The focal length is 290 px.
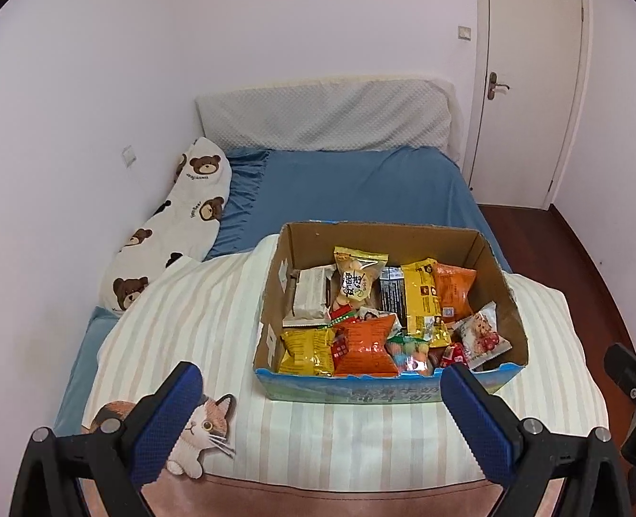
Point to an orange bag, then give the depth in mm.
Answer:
(364, 346), 338 mm

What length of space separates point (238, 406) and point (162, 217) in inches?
40.82

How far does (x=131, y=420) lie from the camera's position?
0.212 feet

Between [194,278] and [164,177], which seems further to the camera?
[164,177]

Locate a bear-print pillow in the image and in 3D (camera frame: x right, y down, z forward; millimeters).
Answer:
[179,230], at (-566, -120, 1104)

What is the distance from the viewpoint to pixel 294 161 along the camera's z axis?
4.969ft

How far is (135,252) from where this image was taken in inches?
37.75

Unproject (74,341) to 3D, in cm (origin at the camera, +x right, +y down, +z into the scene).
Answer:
(-81.6, 26.1, 69.6)

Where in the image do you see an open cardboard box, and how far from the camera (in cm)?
[272, 306], 38.2 cm

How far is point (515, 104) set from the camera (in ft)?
4.296

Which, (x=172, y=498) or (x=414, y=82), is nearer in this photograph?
(x=172, y=498)

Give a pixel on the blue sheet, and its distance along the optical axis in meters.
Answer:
(355, 192), 1.271 meters

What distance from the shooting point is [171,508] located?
10.25 inches

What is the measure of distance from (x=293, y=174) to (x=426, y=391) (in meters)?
1.289

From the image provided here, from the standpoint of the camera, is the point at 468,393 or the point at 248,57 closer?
the point at 468,393

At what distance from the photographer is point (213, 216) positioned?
121.1 centimetres

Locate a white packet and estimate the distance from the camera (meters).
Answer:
(312,292), 0.437 meters

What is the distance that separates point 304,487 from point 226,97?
1.756 metres

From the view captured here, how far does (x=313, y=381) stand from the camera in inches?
11.49

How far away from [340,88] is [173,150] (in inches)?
36.82

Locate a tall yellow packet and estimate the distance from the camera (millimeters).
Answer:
[421, 295], 418 millimeters

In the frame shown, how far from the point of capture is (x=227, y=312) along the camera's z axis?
17.78 inches

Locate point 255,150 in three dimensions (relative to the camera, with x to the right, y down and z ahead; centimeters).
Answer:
(-36.5, -63.4, 160.3)
